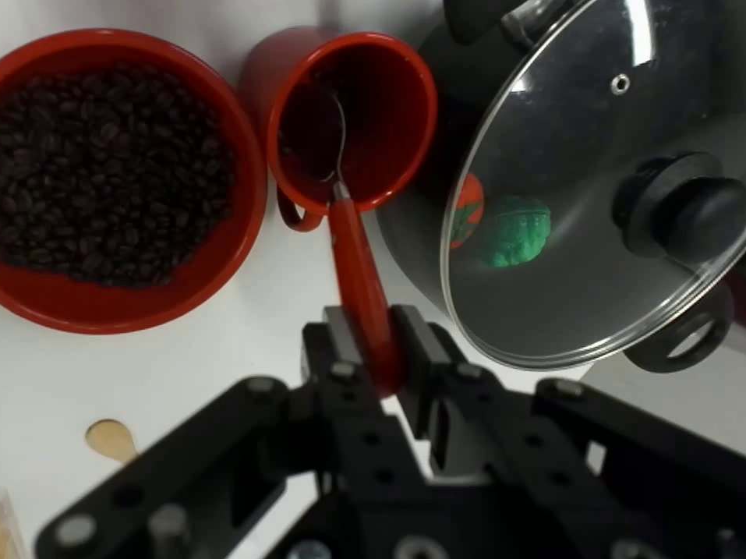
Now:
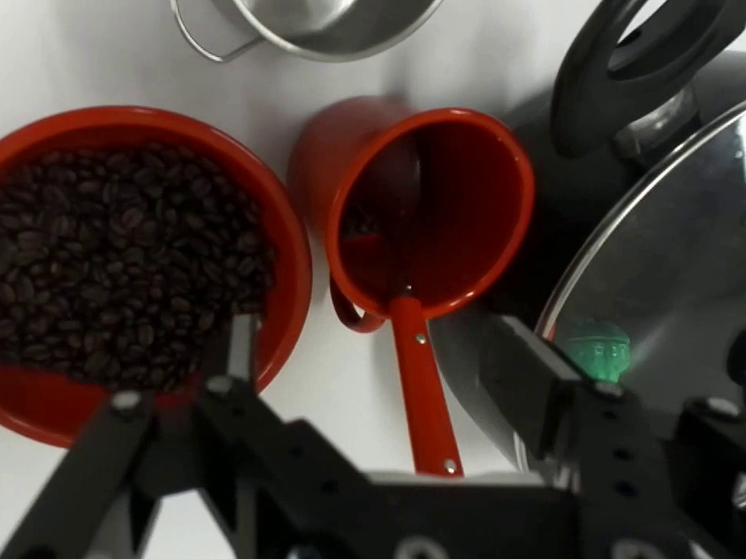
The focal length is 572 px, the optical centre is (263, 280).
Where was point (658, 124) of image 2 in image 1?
[538, 10]
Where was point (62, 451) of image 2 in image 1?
[69, 347]
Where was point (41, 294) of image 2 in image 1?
[38, 204]
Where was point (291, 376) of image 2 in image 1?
[255, 266]
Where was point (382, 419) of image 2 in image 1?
hidden
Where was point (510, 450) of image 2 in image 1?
[442, 301]
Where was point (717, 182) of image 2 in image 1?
[584, 55]
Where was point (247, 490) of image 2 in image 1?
on the gripper
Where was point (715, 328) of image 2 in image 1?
[598, 182]
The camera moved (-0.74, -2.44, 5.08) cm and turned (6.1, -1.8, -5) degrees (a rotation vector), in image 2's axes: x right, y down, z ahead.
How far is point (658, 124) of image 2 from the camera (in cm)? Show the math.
In image 1: (538, 10)
Lens distortion: small
Without the rotation = (538, 10) rotated by (-6.1, 1.8, 5) degrees = (568, 102)
Parallax in x = 568 - 658 = -90 px
Pixels from centre = 568 - 263 = 305 px
Depth = (focal length × move right - pixels from centre × move ahead) / parallax = (572 × (-0.74) - 305 × 5.08) / (-90) = (-423.28 - 1549.4) / (-90) = -1972.68 / (-90) = 21.9 cm
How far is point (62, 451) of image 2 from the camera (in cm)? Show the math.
In image 1: (69, 347)
Lens distortion: small
Without the rotation = (69, 347) rotated by (-6.1, 1.8, 5) degrees = (78, 392)
Parallax in y = 392 - 451 = -59 px
Pixels from centre = 392 - 280 = 112 px
Depth = (focal length × move down - pixels from centre × move ahead) / parallax = (572 × (-2.44) - 112 × 5.08) / (-59) = (-1395.68 - 568.96) / (-59) = -1964.64 / (-59) = 33.3 cm
